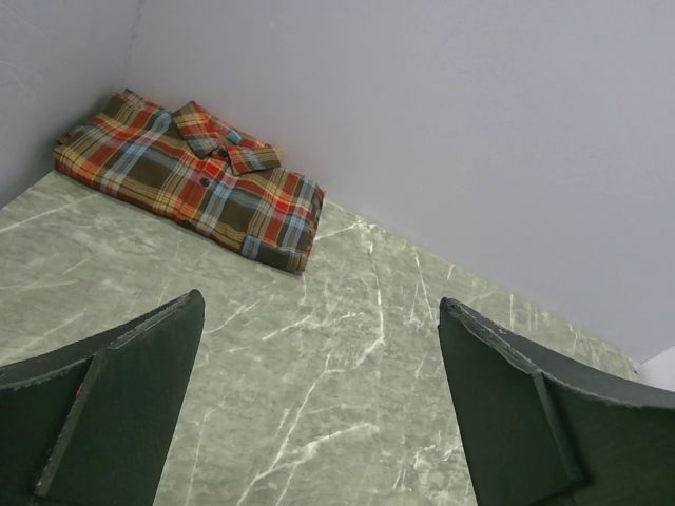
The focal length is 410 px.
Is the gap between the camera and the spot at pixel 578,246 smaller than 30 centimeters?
No
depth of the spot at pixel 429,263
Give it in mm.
Roughly 770 millimeters from the viewpoint.
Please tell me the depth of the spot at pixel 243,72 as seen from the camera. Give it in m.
Around 0.631 meters.
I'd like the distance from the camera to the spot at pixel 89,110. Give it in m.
0.574 meters.
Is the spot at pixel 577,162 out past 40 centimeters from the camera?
Yes
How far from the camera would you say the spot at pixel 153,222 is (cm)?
That's 51.7 centimeters.
